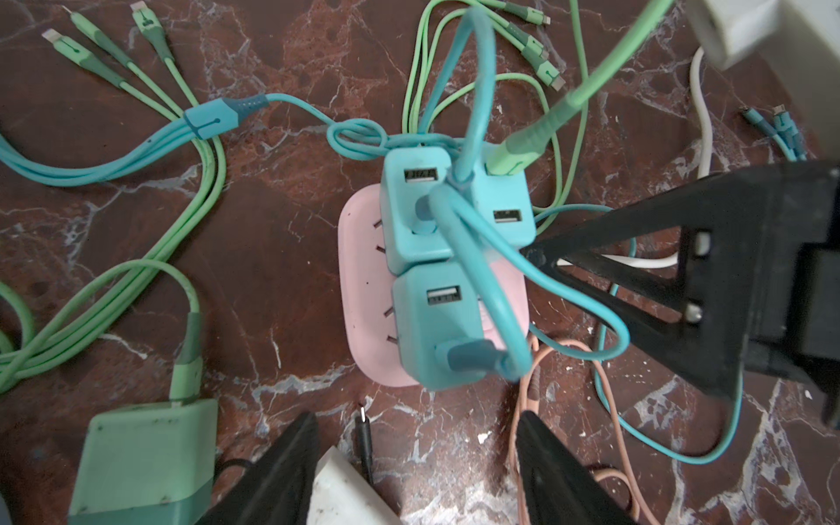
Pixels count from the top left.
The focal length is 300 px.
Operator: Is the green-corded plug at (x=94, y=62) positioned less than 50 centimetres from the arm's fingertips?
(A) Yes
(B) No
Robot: (A) Yes
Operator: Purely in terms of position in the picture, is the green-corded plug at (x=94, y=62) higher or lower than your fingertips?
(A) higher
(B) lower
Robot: (A) higher
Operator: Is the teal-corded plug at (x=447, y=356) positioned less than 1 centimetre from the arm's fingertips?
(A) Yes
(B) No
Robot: (B) No
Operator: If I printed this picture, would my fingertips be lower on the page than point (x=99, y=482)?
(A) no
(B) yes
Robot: (A) no
